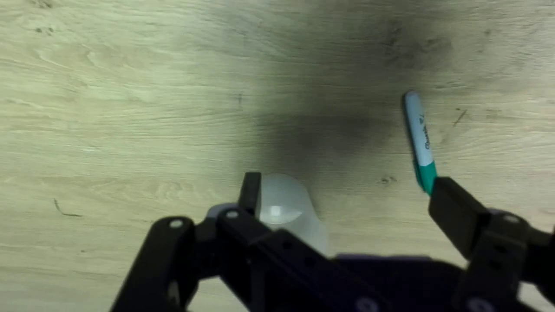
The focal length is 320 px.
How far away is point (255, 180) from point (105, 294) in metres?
0.492

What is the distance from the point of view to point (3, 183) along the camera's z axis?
0.391m

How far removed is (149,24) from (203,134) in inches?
4.69

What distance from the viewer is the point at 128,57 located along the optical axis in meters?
0.311

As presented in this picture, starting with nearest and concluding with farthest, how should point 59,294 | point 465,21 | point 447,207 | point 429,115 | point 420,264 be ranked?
point 420,264, point 447,207, point 465,21, point 429,115, point 59,294

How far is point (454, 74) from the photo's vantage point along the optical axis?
320mm

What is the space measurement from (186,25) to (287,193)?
21.4 centimetres

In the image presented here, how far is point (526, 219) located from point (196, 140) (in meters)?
0.435

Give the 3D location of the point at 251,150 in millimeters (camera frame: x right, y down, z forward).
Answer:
(-32, -8, 367)

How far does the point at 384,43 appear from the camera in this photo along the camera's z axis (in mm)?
304

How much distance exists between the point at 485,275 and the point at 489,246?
16 millimetres

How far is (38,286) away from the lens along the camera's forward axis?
0.496m

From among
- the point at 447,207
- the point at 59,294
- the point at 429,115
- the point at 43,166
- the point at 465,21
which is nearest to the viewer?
the point at 447,207

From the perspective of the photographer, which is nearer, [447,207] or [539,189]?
[447,207]

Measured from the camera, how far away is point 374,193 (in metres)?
0.399

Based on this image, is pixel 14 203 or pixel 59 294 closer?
pixel 14 203

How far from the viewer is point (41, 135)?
0.355 meters

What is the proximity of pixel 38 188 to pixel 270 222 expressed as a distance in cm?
29.1

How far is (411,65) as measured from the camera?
0.315m

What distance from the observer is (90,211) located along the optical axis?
41.4 cm

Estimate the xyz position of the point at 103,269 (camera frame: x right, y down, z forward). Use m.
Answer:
(-0.263, 0.167, 0.476)

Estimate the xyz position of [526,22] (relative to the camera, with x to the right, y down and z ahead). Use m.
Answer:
(0.229, -0.125, 0.295)

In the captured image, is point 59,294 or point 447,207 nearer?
point 447,207
